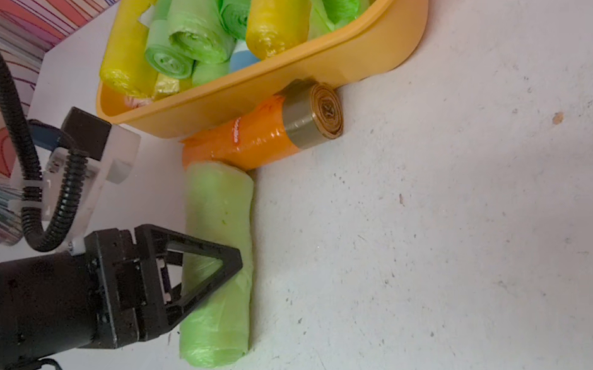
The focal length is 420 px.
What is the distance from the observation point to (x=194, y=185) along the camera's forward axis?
36.9 centimetres

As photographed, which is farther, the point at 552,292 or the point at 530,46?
the point at 530,46

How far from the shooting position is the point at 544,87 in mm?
257

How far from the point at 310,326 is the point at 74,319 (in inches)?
5.87

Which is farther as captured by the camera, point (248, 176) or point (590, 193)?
point (248, 176)

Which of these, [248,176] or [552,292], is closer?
[552,292]

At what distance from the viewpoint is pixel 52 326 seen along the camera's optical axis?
26.7cm

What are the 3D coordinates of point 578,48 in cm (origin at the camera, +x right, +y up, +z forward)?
(18.1, 8.1, 25.2)

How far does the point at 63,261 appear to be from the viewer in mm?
283

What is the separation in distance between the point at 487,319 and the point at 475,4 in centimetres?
21.7

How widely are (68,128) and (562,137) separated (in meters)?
0.315

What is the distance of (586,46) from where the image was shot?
249 millimetres

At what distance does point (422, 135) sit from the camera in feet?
0.998

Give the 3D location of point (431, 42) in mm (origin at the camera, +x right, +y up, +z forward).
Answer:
(107, 103, 325)

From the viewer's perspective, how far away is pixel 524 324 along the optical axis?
0.221 meters

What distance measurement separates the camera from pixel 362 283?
0.970 ft

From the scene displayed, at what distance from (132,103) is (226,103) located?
147 mm
